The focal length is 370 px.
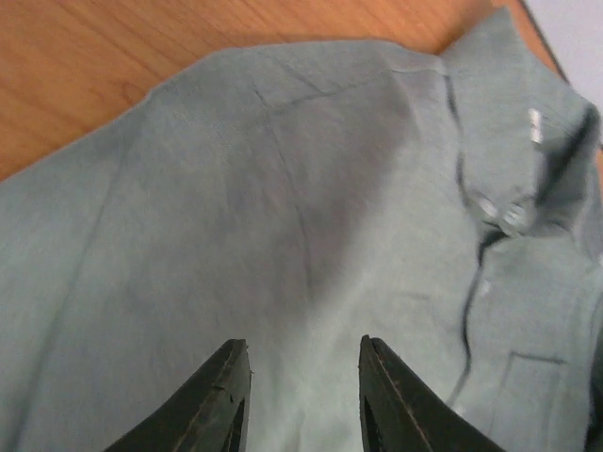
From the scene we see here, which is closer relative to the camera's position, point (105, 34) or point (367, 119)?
point (105, 34)

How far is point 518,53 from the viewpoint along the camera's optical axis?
200 mm

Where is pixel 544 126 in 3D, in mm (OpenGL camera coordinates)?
(169, 69, -251)

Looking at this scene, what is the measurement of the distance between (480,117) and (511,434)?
246 millimetres

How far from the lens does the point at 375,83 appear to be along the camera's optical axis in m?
0.17

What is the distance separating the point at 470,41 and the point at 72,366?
0.782 feet

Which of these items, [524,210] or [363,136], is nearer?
[363,136]

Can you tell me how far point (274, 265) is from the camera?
0.502 feet

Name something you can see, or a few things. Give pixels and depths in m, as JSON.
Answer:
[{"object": "chest pocket", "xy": [543, 386], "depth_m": 0.305}, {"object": "collar", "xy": [529, 113], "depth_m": 0.203}]

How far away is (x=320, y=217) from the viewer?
6.33 inches

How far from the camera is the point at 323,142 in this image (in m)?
0.16

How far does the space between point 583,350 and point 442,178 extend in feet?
0.90

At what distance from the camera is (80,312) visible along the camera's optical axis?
11.9cm

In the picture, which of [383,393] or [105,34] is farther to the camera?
[105,34]

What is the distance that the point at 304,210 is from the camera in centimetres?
15.9

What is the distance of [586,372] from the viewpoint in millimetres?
349

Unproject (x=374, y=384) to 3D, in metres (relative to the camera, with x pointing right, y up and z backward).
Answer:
(0.017, -0.036, -0.083)

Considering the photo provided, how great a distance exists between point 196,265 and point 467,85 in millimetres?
170
